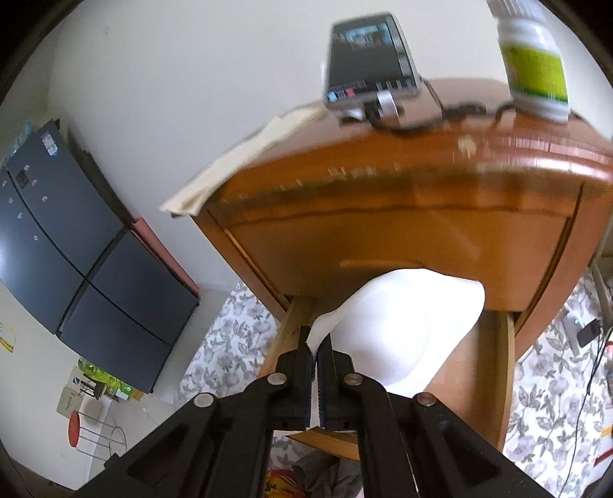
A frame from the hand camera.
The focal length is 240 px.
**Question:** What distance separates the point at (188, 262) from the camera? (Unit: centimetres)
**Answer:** About 148.7 cm.

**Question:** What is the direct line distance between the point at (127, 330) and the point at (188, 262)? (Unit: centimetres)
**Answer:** About 64.1 cm.

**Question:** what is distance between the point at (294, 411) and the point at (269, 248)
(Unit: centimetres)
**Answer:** About 25.2 cm.

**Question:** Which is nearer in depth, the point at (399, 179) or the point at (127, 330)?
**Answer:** The point at (399, 179).

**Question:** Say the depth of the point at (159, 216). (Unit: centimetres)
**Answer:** About 114.3 cm.

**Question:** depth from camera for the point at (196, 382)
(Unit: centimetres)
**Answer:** About 64.5 cm.

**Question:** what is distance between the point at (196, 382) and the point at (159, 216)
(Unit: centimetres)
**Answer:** About 98.3 cm.

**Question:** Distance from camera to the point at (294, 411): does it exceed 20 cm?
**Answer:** Nope.

